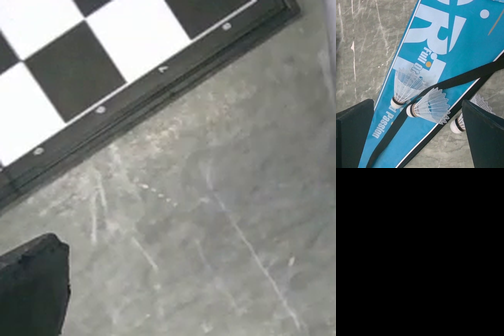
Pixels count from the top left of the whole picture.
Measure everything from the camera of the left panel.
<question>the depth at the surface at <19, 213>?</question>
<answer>0.356 meters</answer>
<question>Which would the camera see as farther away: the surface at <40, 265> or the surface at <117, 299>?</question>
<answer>The surface at <117, 299></answer>
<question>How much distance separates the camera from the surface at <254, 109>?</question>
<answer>0.334 meters</answer>
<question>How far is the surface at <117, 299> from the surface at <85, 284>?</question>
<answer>0.018 meters</answer>
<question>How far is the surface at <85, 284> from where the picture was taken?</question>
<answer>0.355 meters</answer>
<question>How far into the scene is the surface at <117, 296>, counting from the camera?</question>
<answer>0.353 meters</answer>
